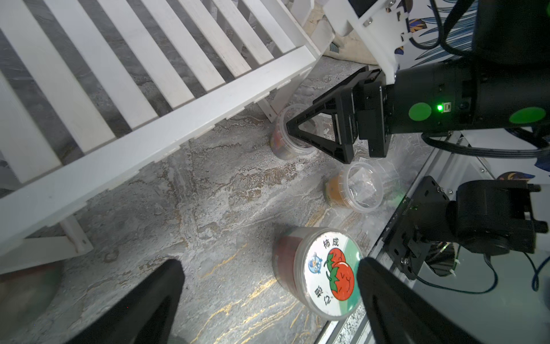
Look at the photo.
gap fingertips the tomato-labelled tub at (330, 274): 140 millimetres
